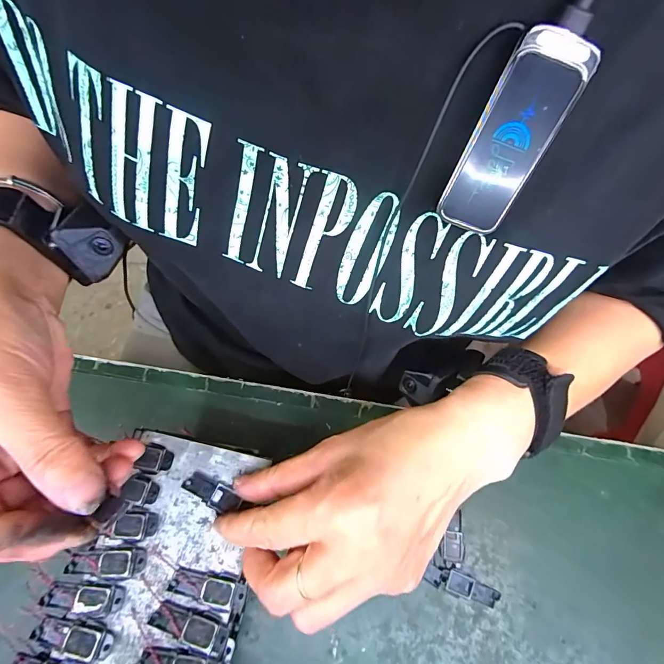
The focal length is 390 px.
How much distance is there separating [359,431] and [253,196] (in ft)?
0.434

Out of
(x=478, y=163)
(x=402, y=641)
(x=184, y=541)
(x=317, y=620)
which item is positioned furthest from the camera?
(x=402, y=641)

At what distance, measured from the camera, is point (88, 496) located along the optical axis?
0.159 metres

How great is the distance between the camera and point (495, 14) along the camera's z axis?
0.121m

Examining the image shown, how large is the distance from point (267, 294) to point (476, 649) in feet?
0.860

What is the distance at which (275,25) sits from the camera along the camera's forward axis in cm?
13.3

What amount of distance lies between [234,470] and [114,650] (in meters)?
0.100

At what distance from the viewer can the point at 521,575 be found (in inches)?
10.54

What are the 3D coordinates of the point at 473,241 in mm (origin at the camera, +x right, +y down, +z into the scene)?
(62, -40, 171)

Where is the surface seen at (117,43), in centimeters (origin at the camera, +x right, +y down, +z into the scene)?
(-8.2, -11.1, 15.0)

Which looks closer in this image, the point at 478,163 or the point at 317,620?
the point at 478,163

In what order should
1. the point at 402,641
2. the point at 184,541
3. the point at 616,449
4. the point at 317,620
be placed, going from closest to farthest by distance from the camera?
1. the point at 317,620
2. the point at 184,541
3. the point at 402,641
4. the point at 616,449

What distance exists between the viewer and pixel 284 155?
16.3cm

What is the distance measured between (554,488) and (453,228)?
0.758 ft

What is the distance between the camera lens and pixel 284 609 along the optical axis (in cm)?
17.4

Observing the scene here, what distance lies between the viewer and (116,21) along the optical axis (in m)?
0.145

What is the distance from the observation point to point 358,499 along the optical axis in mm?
172

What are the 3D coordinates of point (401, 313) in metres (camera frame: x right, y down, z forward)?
(0.035, -0.010, 0.198)

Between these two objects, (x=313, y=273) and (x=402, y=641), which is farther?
(x=402, y=641)

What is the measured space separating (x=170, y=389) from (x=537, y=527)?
294 mm

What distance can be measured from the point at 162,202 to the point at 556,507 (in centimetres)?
32.6

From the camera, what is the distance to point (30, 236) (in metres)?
0.216

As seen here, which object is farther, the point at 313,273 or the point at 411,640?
the point at 411,640
